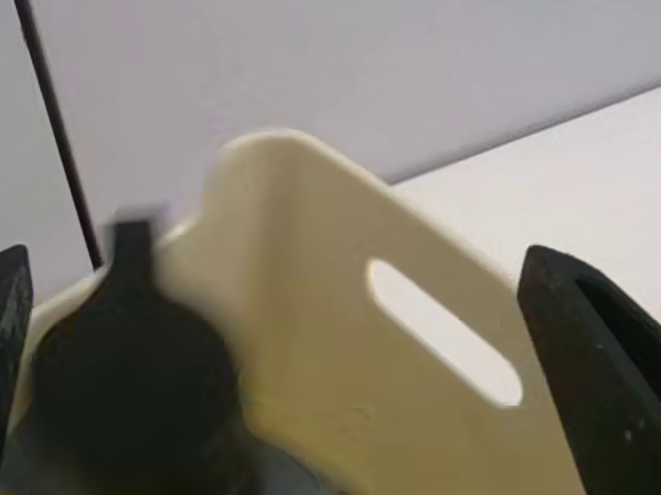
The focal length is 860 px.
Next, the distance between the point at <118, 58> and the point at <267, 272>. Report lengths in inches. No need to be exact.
3
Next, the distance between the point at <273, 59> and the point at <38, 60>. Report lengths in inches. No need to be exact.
3
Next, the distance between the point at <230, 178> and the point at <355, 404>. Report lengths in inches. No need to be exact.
3
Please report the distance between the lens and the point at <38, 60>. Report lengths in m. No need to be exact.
0.24
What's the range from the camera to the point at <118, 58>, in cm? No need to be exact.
25
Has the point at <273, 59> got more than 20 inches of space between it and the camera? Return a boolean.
false
